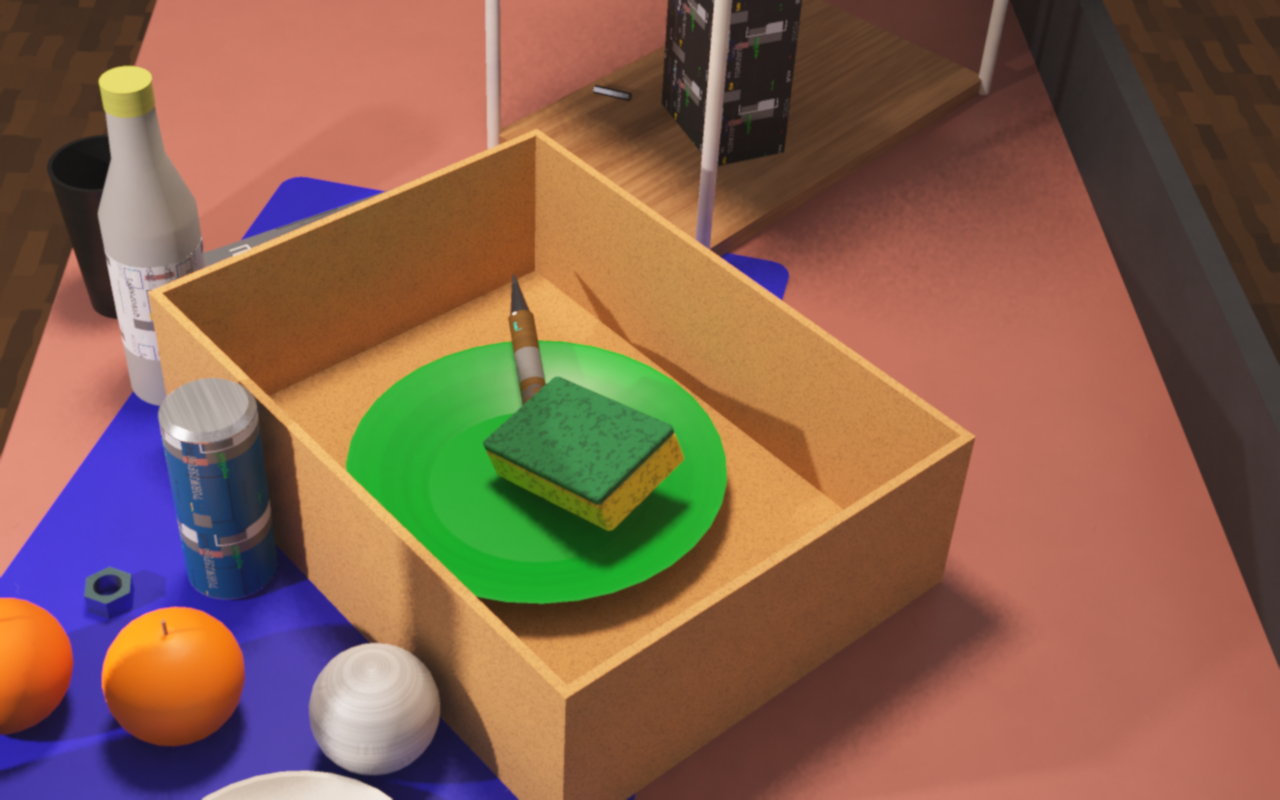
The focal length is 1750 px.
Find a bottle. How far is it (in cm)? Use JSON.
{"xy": [143, 221], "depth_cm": 106.3}
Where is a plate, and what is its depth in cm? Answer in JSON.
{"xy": [502, 518], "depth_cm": 108.4}
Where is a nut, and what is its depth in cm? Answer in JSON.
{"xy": [105, 584], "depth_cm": 103.0}
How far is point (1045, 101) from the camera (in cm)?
150.1
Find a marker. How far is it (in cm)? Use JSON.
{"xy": [525, 344], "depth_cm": 115.8}
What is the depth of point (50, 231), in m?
2.573
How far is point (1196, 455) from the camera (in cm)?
116.4
